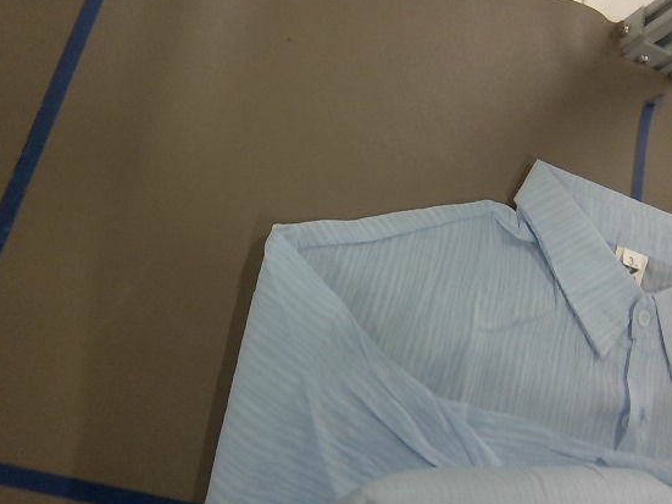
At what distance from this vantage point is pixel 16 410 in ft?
0.93

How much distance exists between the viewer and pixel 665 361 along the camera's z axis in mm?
402

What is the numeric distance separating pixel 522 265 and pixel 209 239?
20.7 cm

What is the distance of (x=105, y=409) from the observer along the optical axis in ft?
0.96

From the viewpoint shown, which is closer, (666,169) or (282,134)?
(282,134)

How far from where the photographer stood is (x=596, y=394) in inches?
15.01

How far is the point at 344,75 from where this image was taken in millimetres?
373

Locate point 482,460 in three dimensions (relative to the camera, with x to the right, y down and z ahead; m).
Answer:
(0.088, 0.126, 0.348)

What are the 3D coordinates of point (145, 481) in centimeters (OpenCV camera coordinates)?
(-9.9, 11.9, 29.3)

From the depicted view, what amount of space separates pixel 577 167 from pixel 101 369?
1.124 ft

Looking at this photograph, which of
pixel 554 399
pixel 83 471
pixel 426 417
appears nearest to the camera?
pixel 83 471

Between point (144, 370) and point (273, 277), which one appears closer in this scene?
point (144, 370)

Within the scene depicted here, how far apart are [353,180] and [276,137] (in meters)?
0.06

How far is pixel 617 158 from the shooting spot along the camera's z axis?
1.397ft

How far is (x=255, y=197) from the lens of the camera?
1.116ft

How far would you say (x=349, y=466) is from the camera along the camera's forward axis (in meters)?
0.32

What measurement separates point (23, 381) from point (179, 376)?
78 mm

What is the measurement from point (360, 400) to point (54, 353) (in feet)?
0.56

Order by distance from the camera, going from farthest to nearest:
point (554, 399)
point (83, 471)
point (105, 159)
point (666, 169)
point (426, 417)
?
point (666, 169) > point (554, 399) > point (426, 417) > point (105, 159) > point (83, 471)

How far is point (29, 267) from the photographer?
0.974ft

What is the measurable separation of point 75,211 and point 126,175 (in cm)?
3.5

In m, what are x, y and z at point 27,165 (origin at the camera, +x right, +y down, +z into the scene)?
(-0.170, -0.048, 0.306)
